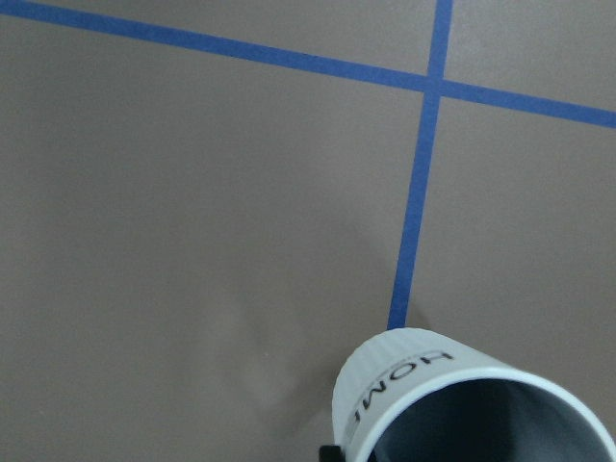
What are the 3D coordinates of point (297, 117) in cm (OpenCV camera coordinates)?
(-0.6, -6.3, 25.2)

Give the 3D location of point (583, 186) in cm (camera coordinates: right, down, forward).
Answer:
(16.1, -2.5, 26.0)

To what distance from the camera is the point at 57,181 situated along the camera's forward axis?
9.53 inches

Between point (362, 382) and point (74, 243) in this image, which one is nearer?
point (362, 382)

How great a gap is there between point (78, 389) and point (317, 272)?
14.3 centimetres

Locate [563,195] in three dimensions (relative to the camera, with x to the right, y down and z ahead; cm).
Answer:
(14.8, -2.0, 25.9)

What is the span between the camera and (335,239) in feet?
0.821

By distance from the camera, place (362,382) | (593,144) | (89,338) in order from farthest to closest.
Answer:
(593,144)
(89,338)
(362,382)

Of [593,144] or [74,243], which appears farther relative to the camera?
[593,144]

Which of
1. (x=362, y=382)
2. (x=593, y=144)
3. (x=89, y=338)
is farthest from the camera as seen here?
(x=593, y=144)

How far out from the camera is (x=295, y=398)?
245mm

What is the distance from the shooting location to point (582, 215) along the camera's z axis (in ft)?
0.852

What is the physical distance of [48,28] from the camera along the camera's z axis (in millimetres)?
245

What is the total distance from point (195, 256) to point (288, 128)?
0.088 m

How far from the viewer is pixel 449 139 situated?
25.7 cm

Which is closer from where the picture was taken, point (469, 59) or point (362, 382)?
point (362, 382)

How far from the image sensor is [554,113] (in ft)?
0.857

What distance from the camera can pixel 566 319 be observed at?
0.842 feet

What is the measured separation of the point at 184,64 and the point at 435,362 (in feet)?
0.662

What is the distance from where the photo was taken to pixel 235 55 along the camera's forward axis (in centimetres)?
25.0

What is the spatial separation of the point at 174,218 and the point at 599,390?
0.261 metres

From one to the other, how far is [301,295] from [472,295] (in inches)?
3.83

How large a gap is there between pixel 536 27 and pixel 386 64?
9.4cm
